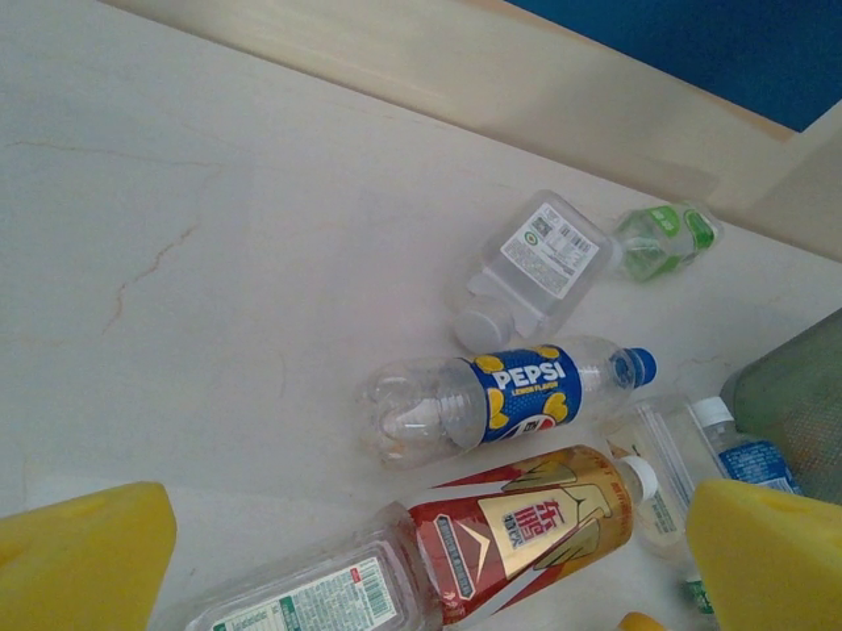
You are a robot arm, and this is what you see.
Input: With view-space z negative in front of the camera, would the white cap seen at 641,467 or the white-and-green printed label seen at 351,598 have a z of greater magnitude? Answer the white cap seen at 641,467 or the white-and-green printed label seen at 351,598.
Output: the white cap
Input: Wedging a spacer between the white cap seen at 641,467 and the white-and-green printed label seen at 351,598, should it be placed just left or right of the white-and-green printed label seen at 351,598 in the image?
Output: right
Input: If I drag the white cap seen at 641,467 straight away from the white-and-green printed label seen at 351,598, which way does it move in the image, right or left?
Output: right
Input: Would a small move of the gripper to the camera's left take it farther from the blue Pepsi label seen at 533,384?
Output: yes
Input: A caption banner slides in from one edge of the photo. From which edge, top or bottom, must it come to cover the white-and-green printed label seen at 351,598 before the blue-labelled bottle seen at 430,410?
Output: bottom
